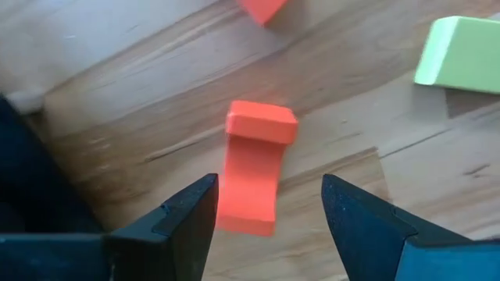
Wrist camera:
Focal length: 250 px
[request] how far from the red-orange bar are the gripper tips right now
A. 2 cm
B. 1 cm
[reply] A
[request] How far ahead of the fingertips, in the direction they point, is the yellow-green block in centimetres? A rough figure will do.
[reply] 2 cm
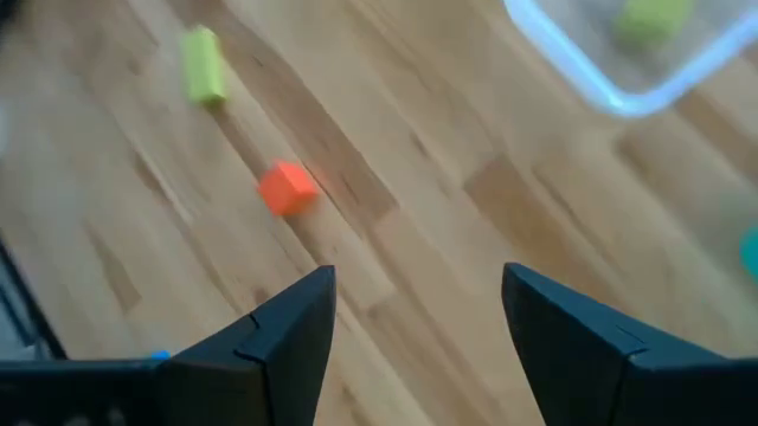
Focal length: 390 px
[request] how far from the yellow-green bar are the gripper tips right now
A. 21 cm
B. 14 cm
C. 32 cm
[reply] C
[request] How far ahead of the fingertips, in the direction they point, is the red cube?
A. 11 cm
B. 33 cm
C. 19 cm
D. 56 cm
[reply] C
